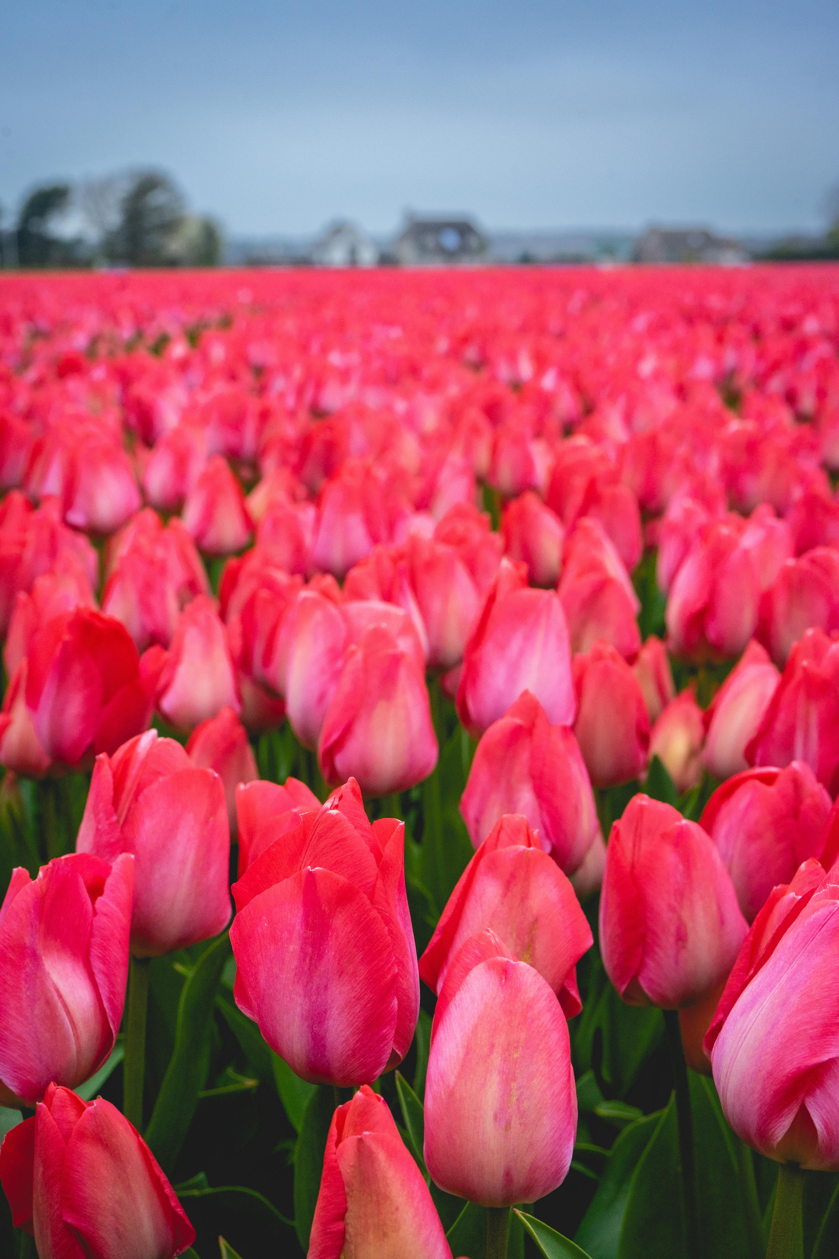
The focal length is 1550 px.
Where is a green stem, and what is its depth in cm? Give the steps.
Location: (136, 1040)
Edges: (137, 1131), (139, 957)
Span in the image = sqrt((139 - 137)^2 + (1131 - 957)^2) = 174 px
True span ≈ 4.9 cm
Depth = focal length * true span / span in the image = 1550 * 4.9 / 174 = 43.6 cm
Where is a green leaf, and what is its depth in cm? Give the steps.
Location: (186, 1055)
Edges: (161, 1166), (219, 937)
Span in the image = sqrt((219 - 161)^2 + (1166 - 937)^2) = 236 px
True span ≈ 7.2 cm
Depth = focal length * true span / span in the image = 1550 * 7.2 / 236 = 47.3 cm
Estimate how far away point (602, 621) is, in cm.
58.4
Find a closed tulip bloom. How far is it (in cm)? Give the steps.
Location: (328, 946)
Edges: (326, 802), (334, 1082)
Span in the image = sqrt((334 - 326)^2 + (1082 - 802)^2) = 280 px
True span ≈ 6.4 cm
Depth = focal length * true span / span in the image = 1550 * 6.4 / 280 = 35.4 cm
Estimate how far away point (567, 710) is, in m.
0.509
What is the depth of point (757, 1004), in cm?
34.8
